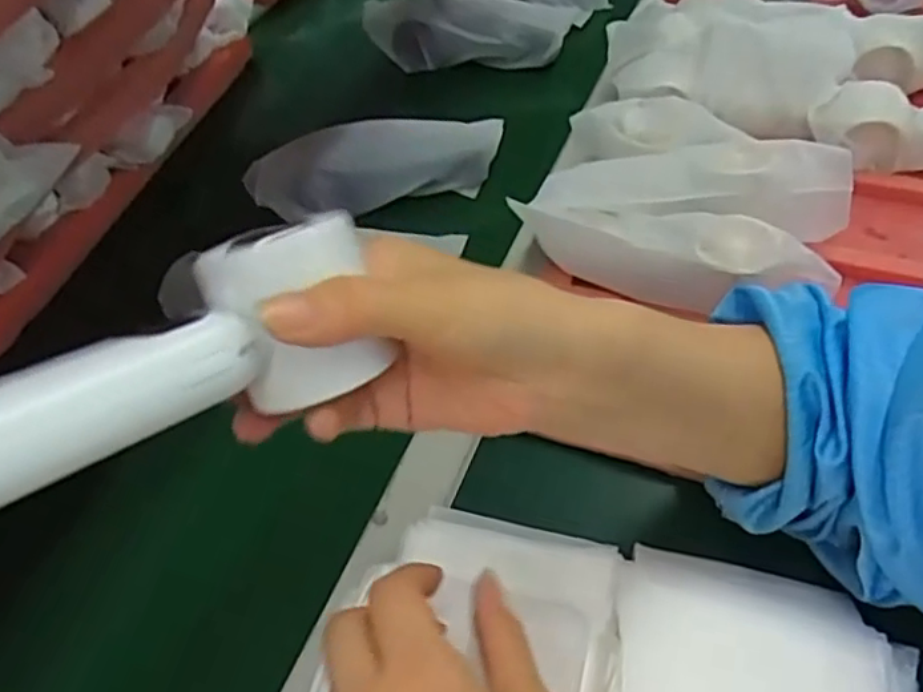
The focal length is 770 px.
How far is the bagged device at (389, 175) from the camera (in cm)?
61.4
